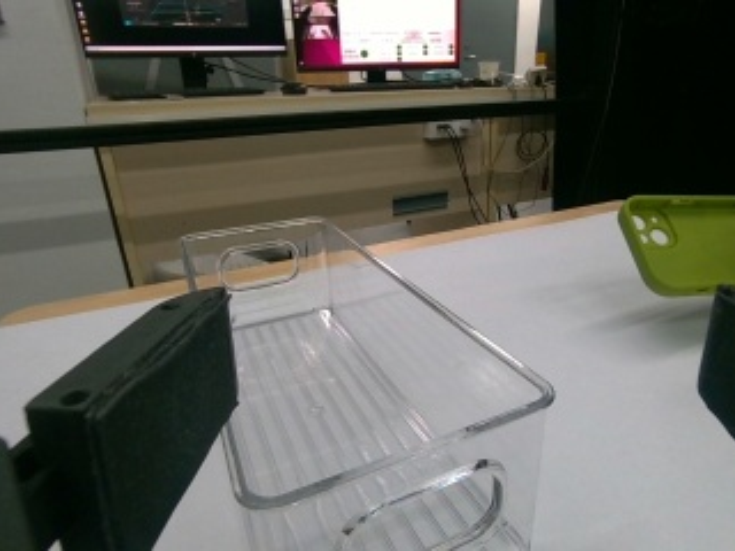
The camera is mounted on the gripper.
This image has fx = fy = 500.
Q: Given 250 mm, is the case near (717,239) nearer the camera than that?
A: no
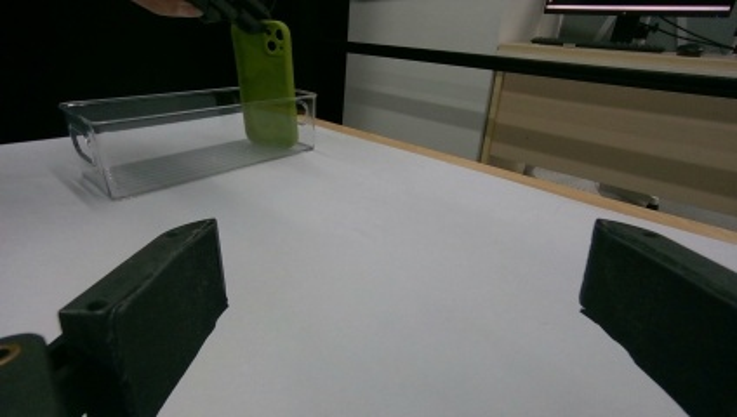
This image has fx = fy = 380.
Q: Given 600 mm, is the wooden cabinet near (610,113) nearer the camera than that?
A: no
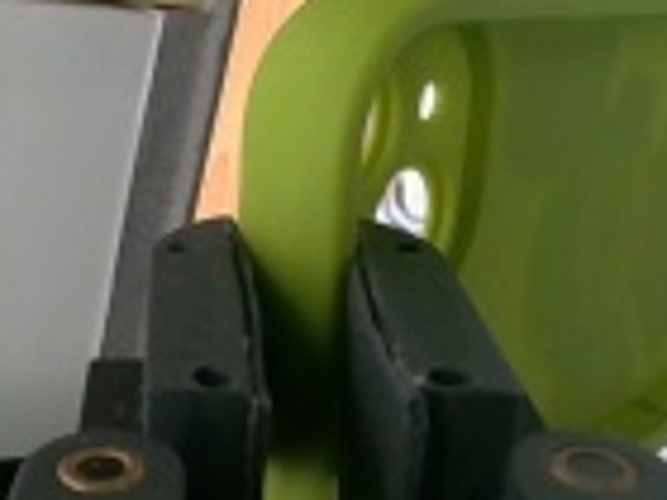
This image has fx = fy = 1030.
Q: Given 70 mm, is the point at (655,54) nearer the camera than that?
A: no
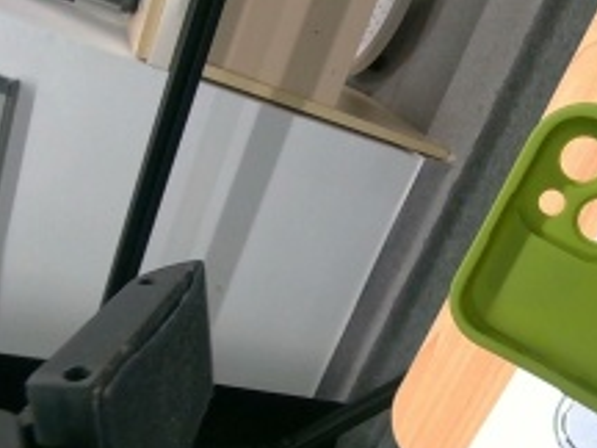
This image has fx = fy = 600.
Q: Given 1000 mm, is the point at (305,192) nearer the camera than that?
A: no
